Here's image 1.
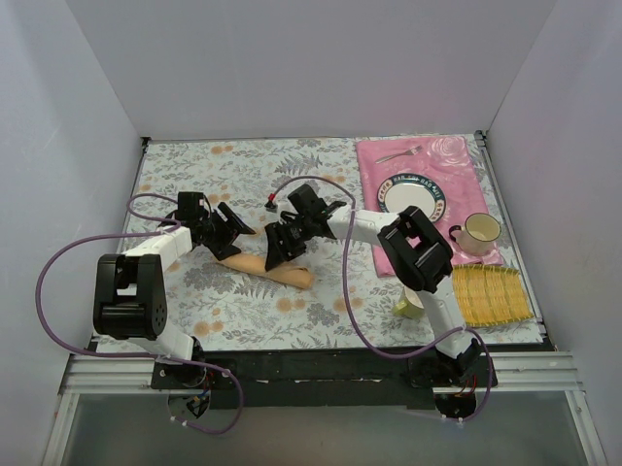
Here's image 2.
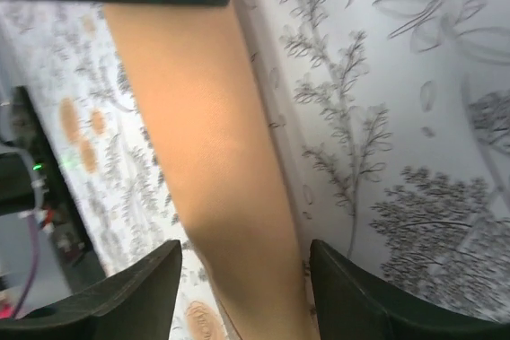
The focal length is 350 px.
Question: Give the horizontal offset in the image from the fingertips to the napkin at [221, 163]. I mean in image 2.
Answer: Best guess: 0.009 meters to the left.

